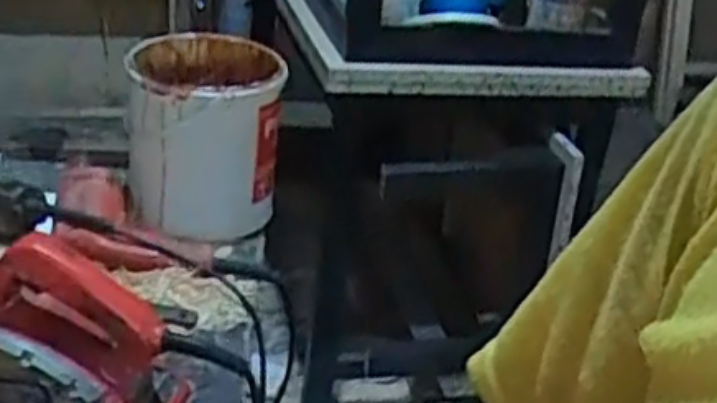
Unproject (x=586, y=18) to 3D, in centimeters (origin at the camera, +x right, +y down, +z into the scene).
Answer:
(38.4, -30.8, 167.3)

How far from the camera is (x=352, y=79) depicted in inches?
60.49

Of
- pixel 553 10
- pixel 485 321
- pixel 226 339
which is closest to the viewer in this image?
pixel 226 339

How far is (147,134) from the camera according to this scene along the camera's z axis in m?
1.049

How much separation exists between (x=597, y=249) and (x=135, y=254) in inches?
29.20

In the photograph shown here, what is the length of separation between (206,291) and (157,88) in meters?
0.220

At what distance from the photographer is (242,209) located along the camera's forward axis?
3.662 feet

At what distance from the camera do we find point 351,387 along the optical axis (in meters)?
1.982

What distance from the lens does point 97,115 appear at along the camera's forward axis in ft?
7.701

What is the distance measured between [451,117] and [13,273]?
934mm

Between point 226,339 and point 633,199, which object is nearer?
point 633,199

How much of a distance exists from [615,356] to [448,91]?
1.261m

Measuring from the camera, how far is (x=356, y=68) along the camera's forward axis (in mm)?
1527

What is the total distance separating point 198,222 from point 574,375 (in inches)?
30.21

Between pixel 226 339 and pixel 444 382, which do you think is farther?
pixel 444 382

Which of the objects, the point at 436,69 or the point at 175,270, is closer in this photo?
the point at 175,270

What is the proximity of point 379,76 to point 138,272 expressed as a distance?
25.96 inches

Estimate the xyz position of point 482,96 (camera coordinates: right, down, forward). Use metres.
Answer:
(0.204, -0.173, 1.627)

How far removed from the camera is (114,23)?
100.33 inches

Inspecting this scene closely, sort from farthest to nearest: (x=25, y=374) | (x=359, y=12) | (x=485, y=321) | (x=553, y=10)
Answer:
(x=485, y=321) > (x=553, y=10) > (x=359, y=12) > (x=25, y=374)

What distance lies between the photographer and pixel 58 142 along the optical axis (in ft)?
7.817

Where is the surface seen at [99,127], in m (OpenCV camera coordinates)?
(-0.618, -0.177, 2.350)

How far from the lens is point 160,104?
40.66 inches
